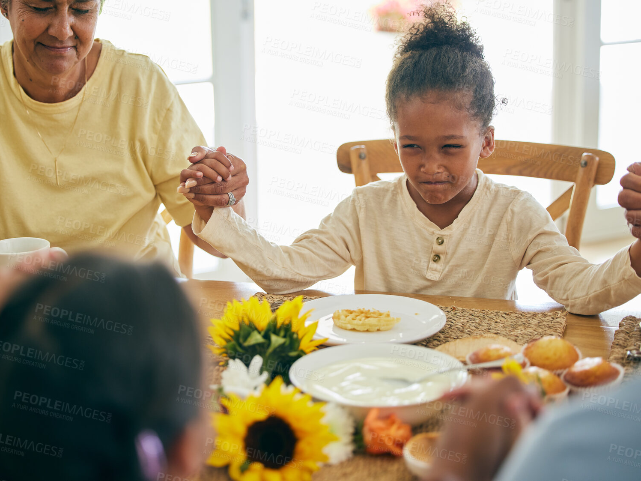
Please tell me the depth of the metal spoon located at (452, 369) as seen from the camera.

0.953 m from the camera.

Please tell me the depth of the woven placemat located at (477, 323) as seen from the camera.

1.217 m from the camera.

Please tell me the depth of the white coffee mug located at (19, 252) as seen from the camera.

1.332 m from the camera.

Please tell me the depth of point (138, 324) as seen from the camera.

0.700 m from the camera.

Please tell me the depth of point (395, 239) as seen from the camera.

1.578 m from the camera.

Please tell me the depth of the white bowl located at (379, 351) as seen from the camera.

1.055 m from the camera.

